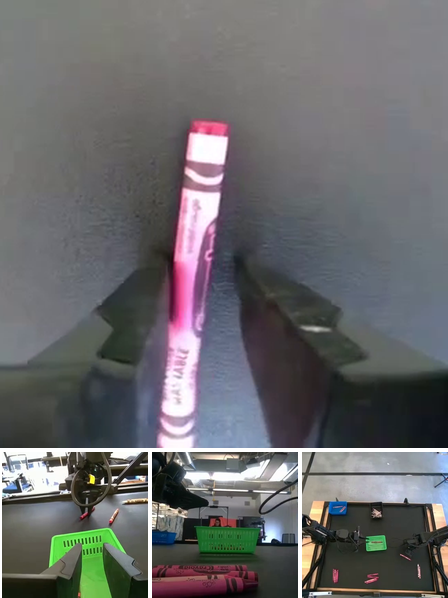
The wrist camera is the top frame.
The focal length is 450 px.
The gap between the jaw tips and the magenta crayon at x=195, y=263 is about 1.9 centimetres.
